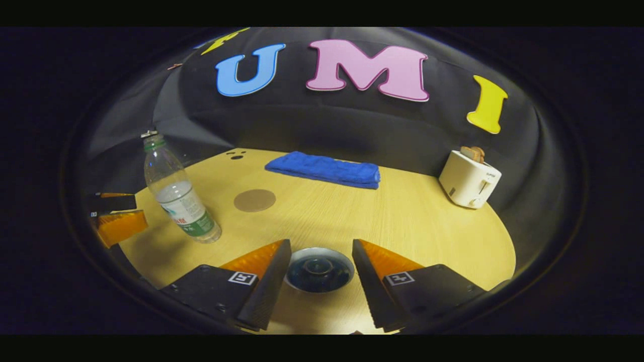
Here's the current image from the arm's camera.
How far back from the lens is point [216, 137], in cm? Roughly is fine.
Point [216, 137] appears at a camera distance of 58 centimetres.
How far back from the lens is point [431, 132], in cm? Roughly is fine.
Point [431, 132] appears at a camera distance of 37 centimetres.
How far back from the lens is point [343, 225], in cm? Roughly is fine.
Point [343, 225] appears at a camera distance of 29 centimetres.
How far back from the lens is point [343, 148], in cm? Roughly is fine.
Point [343, 148] appears at a camera distance of 54 centimetres.
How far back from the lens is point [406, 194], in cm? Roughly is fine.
Point [406, 194] appears at a camera distance of 41 centimetres.
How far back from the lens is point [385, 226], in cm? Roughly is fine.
Point [385, 226] appears at a camera distance of 29 centimetres.
